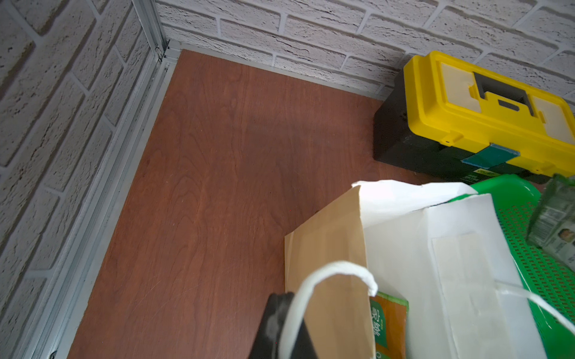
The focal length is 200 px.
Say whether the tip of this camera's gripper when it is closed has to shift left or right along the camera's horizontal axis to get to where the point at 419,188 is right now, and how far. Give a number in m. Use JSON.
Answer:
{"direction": "right", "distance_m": 0.124}

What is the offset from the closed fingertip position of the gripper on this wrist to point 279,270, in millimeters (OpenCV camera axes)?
(-8, 100, 275)

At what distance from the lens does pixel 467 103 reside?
1.163 feet

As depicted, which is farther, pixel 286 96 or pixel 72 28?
pixel 286 96

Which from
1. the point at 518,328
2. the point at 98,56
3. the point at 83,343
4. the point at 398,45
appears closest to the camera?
the point at 518,328

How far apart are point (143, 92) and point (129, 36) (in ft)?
0.330

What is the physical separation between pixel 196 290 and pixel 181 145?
26.3cm

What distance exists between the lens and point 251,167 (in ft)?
1.408

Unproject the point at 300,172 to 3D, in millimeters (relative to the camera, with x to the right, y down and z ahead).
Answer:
(37, -21, 449)

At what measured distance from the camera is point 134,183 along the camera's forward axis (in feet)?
1.229

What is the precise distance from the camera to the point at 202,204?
15.05 inches

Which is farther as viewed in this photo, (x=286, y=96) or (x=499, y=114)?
(x=286, y=96)

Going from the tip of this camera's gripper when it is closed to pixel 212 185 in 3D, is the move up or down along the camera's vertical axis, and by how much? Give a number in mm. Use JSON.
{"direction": "up", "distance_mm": 46}

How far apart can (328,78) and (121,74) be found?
49.6cm

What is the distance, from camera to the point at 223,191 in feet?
1.310

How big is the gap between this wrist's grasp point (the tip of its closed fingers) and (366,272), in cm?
5.3

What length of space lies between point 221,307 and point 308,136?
0.373 meters

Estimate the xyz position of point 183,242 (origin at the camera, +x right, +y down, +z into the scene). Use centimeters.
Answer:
(-17.7, 9.8, 35.5)

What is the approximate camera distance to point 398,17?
432mm

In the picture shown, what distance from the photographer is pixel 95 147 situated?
0.372 m

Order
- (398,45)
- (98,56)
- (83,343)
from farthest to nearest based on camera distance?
(398,45) > (98,56) > (83,343)

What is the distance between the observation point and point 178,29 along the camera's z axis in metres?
0.505

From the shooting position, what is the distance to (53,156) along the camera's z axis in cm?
29.9

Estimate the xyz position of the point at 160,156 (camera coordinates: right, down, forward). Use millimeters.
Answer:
(-246, -49, 401)

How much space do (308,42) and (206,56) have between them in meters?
0.260

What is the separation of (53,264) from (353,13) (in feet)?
2.317
